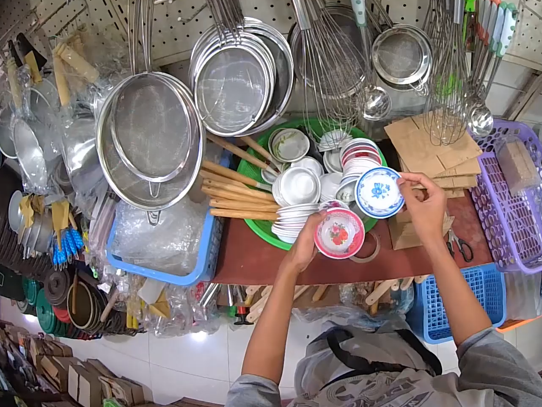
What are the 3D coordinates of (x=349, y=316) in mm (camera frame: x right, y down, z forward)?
(281, 433, 889)

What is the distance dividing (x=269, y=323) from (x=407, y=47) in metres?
0.52

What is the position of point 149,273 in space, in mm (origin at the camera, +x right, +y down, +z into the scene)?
(-282, 157, 531)

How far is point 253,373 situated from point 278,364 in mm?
46

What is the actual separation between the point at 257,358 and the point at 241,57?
0.46 metres

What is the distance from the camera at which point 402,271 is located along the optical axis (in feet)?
1.83

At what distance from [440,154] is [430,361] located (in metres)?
0.45

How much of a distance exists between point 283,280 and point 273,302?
0.141ft

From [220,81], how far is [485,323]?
586 mm

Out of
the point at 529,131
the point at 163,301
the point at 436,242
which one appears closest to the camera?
the point at 436,242

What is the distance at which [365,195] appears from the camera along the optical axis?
1.433ft

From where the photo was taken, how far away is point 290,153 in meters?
0.68

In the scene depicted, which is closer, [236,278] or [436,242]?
[436,242]

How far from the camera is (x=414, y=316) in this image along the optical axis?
33.75 inches

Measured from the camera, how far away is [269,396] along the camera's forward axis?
338 mm

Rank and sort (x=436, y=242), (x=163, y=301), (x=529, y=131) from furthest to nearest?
(x=163, y=301) → (x=529, y=131) → (x=436, y=242)

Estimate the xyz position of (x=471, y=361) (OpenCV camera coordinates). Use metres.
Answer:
(0.280, 0.248, 0.247)

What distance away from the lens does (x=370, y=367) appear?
0.34m

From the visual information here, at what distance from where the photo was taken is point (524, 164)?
1.606 feet

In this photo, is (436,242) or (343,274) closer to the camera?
(436,242)

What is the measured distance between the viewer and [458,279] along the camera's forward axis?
334mm

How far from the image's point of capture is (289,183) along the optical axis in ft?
1.72

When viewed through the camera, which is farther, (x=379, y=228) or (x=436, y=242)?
(x=379, y=228)
